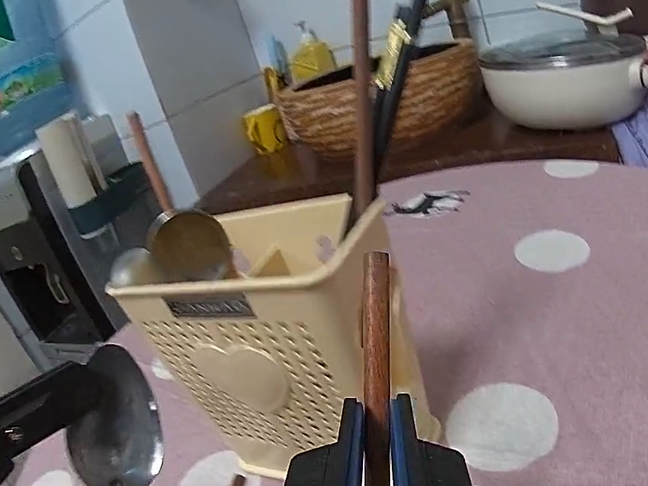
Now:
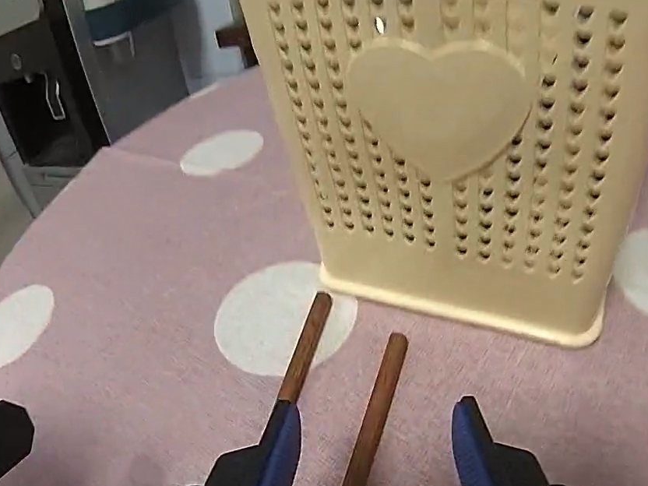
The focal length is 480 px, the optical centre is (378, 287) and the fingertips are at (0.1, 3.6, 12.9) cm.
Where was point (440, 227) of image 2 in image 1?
[283, 435]
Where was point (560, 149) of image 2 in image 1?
[315, 393]
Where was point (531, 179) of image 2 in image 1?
[312, 409]
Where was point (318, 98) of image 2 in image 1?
[187, 370]
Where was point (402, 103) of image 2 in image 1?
[227, 375]
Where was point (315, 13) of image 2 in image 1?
[164, 327]
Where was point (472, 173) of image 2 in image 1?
[280, 408]
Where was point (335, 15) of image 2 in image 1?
[173, 329]
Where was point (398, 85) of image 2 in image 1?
[220, 367]
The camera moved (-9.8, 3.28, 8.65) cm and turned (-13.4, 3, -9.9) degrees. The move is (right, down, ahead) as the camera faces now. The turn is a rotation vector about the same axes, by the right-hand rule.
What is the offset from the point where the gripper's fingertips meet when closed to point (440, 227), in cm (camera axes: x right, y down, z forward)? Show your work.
Same point in image 1: (283, 435)
Lens distortion: small
With the camera's turn undone = (283, 435) rotated by (13.4, -3, 9.9) degrees = (247, 300)
Parallax in x = 247 − 440 = -193 px
Pixels from centre = 247 − 378 = -131 px
Depth = (focal length × move right − pixels from centre × move ahead) ÷ parallax = (480 × (-9.8) − (-131) × 8.65) ÷ (-193) = (-4704 − (-1133.15)) ÷ (-193) = -3570.85 ÷ (-193) = 18.5 cm
Right of the camera = (x − centre x) × depth ÷ focal length = (440 − 378) × 18.5 ÷ 480 = 2.4 cm
Down from the camera = (y − centre y) × depth ÷ focal length = (227 − 287) × 18.5 ÷ 480 = -2.3 cm
From the fingertips = (right, down, depth) − fingertips = (2.4, -2.3, 18.5) − (0.1, 3.6, 12.9) = (2.3, -5.9, 5.6) cm
Between the fingers? no
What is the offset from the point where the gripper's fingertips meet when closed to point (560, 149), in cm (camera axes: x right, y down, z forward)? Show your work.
Same point in image 1: (315, 393)
Lens distortion: significant, but it mostly cancels in the depth
With the camera's turn undone = (315, 393) rotated by (13.4, -3, 9.9) degrees = (283, 266)
Parallax in x = 283 − 560 = -277 px
Pixels from centre = 283 − 378 = -95 px
Depth = (focal length × move right − pixels from centre × move ahead) ÷ parallax = (480 × (-9.8) − (-95) × 8.65) ÷ (-277) = (-4704 − (-821.75)) ÷ (-277) = -3882.25 ÷ (-277) = 14.0 cm
Right of the camera ≈ 5.8 cm
Down from the camera ≈ -4.4 cm
From the fingertips = (right, down, depth) − fingertips = (5.8, -4.4, 14.0) − (0.1, 3.6, 12.9) = (5.7, -8.0, 1.1) cm
Between the fingers? no
